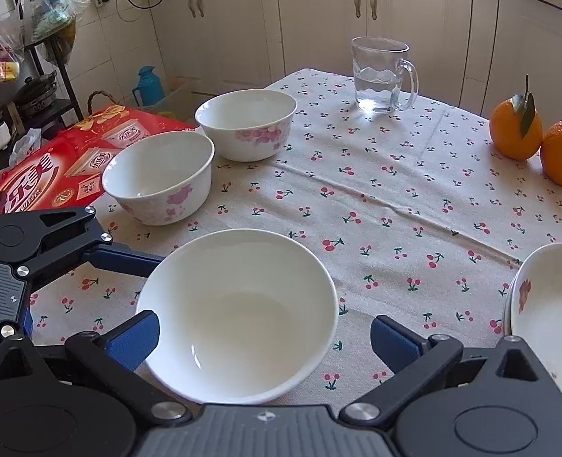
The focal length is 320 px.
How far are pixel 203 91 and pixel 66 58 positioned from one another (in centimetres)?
83.7

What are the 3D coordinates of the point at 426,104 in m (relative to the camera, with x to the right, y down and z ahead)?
(0.226, -0.193, 0.450)

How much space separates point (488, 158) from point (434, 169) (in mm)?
97

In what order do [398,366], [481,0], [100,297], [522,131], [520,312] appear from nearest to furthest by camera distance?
[398,366] → [520,312] → [100,297] → [522,131] → [481,0]

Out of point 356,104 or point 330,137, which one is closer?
point 330,137

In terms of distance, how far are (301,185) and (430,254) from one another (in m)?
0.141

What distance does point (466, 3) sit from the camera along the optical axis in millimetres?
731

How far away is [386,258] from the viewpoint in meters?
0.252

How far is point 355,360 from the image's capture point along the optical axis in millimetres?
196

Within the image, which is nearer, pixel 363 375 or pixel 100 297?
pixel 363 375

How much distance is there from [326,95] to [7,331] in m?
0.489

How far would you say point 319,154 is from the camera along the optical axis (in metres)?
0.362

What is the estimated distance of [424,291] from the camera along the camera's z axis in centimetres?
22.9

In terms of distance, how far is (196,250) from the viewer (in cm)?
18.7

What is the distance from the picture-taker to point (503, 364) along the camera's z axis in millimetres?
71

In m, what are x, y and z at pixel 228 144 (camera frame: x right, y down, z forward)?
(-0.052, -0.085, 0.320)

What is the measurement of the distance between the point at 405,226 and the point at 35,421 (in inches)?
11.27

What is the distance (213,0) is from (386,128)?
132.5 centimetres

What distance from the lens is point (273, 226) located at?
28.8 cm

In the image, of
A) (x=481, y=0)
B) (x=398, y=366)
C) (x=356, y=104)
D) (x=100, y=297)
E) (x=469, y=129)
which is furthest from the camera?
(x=481, y=0)

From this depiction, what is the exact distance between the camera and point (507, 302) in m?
0.174

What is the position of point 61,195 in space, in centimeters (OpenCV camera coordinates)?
(-31.9, -5.1, 40.2)

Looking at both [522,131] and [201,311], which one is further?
[522,131]
